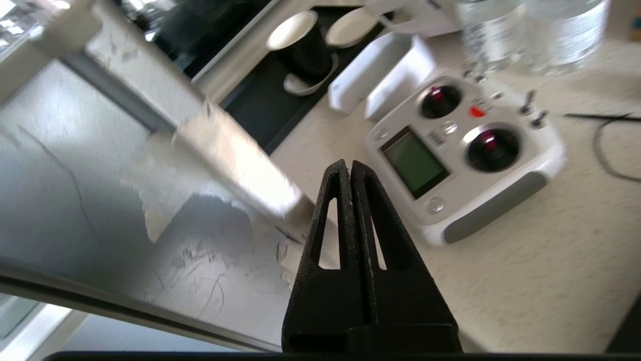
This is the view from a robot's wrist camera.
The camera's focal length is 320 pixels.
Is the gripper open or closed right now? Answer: The gripper looks closed, with its fingertips together.
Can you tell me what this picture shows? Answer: A black gripper is in front of a light speckled surface holding a white remote controller with two joysticks, with a dark tray, cups and clear containers behind it and a worn grey metallic panel to the left.
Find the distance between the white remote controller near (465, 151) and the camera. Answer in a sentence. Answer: Seen from the camera, the white remote controller near (465, 151) lies at a depth of 326 mm.
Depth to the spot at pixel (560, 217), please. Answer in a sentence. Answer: Measured from the camera, the spot at pixel (560, 217) is 306 mm away.
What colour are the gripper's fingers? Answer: The gripper's fingers are black.
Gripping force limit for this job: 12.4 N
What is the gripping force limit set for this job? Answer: 12.4 N
